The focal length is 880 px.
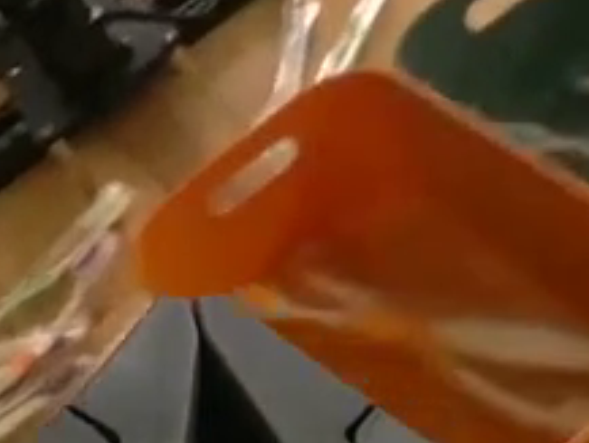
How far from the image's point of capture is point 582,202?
31.8cm

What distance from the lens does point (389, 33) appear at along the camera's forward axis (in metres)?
0.544

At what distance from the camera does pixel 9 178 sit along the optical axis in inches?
24.20

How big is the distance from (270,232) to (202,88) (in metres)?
0.191

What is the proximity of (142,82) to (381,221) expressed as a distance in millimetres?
251

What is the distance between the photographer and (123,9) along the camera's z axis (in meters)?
0.628

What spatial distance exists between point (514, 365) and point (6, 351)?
0.278 m

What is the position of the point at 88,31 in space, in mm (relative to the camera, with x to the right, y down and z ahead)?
(-145, -134, 600)

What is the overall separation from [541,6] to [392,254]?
5.32 inches

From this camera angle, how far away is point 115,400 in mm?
75

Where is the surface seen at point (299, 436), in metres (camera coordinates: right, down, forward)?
(0.000, 0.017, 0.071)

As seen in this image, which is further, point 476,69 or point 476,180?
point 476,69

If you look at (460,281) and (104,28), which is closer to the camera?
(460,281)

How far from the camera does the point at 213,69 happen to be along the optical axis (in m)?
0.599

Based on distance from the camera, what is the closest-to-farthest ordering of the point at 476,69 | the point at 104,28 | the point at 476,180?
the point at 476,180 → the point at 476,69 → the point at 104,28

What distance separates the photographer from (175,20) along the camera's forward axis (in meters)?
0.624

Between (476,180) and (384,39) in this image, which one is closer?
(476,180)

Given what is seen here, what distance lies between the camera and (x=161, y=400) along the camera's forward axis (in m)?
0.075

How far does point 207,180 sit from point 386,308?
98 millimetres

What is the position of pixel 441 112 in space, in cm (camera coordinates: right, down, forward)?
(5.7, -4.4, 37.1)

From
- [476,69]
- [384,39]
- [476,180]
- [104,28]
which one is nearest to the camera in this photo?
[476,180]

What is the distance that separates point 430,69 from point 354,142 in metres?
0.047

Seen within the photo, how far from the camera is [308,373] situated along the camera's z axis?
3.31 inches
